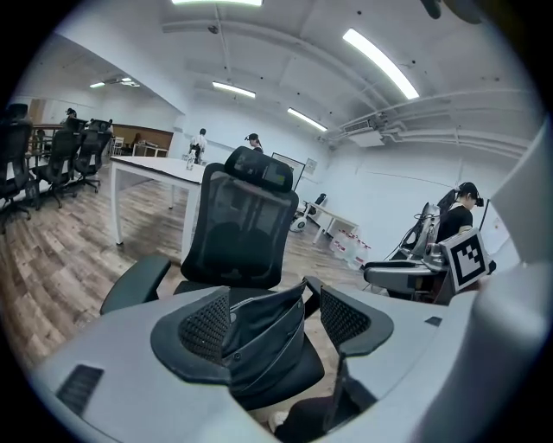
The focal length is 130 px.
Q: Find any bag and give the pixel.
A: column 263, row 333
